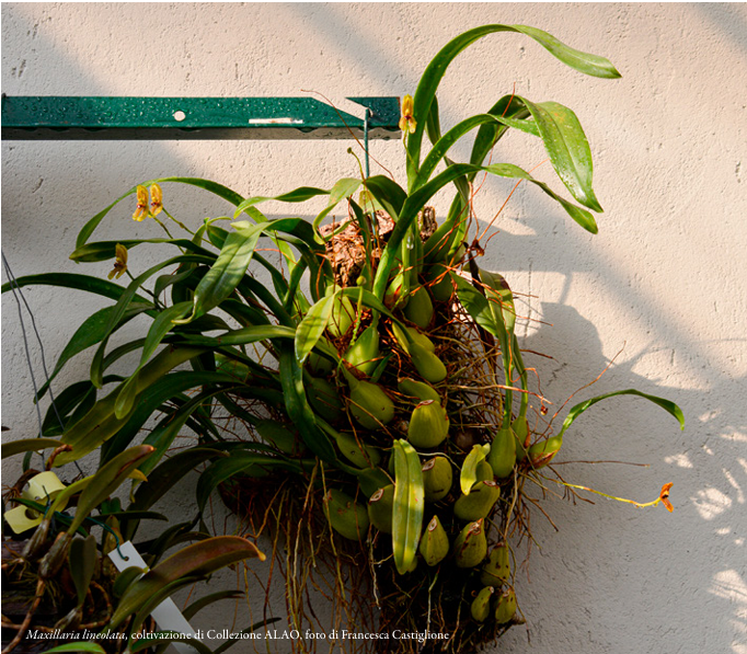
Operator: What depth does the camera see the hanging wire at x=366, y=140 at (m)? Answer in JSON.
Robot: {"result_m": 0.786}
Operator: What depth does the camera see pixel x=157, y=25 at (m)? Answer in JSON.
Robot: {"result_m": 0.867}
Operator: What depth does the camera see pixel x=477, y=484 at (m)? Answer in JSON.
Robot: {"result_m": 0.691}
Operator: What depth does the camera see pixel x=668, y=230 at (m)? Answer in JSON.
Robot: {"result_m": 0.862}
